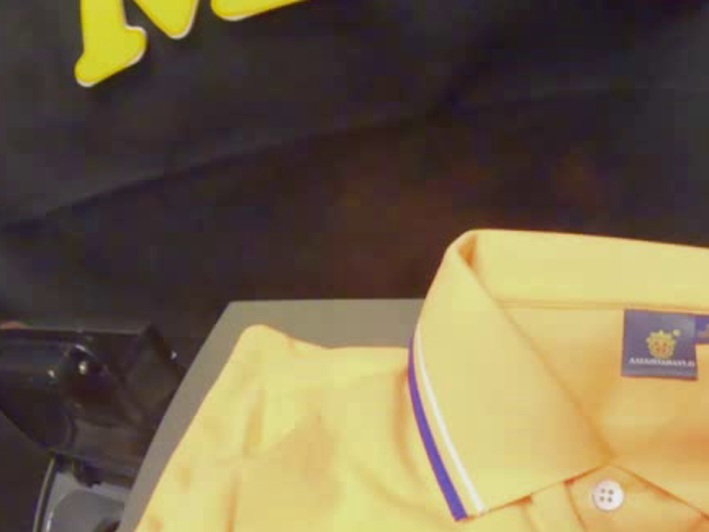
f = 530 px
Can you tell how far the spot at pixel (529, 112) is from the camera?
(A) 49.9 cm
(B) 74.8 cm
(A) 49.9 cm
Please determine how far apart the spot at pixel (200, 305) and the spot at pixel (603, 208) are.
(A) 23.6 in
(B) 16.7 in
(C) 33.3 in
(A) 23.6 in
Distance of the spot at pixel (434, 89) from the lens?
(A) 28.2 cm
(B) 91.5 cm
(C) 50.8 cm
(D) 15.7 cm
(C) 50.8 cm
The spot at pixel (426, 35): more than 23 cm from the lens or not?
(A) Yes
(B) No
(A) Yes
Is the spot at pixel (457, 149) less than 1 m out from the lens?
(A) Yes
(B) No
(A) Yes
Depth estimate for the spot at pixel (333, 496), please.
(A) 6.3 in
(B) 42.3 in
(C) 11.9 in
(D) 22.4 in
(A) 6.3 in
